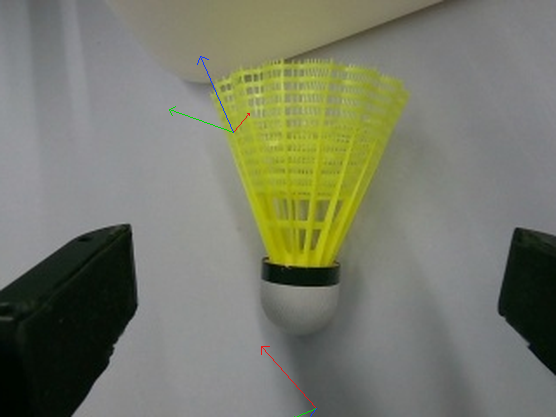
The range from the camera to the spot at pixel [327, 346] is 0.134 m.
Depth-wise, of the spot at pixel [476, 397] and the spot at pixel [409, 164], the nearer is the spot at pixel [476, 397].
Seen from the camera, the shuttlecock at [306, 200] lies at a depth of 0.122 m.
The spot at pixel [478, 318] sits 0.128 m from the camera.
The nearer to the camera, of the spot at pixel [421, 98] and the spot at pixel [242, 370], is the spot at pixel [242, 370].
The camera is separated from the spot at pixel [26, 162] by 0.186 m.
